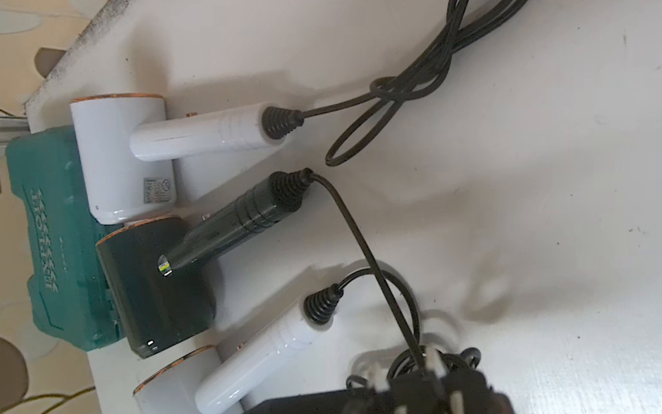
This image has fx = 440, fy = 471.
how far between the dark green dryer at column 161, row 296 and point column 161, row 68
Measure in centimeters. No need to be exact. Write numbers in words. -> Twenty-one centimetres.
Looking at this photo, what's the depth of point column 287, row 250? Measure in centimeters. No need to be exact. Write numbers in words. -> Thirty-eight centimetres.
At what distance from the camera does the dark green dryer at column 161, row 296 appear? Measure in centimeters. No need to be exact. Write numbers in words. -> Forty-four centimetres.
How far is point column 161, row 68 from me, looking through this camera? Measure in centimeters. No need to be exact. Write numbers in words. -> Forty-seven centimetres.
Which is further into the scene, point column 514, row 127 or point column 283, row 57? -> Point column 283, row 57.
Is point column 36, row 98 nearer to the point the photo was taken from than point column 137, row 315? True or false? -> False.
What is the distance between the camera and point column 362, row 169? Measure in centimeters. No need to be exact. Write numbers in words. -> Thirty-one centimetres.
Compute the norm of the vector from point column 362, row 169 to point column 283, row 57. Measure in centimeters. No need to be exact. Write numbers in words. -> Eleven centimetres.
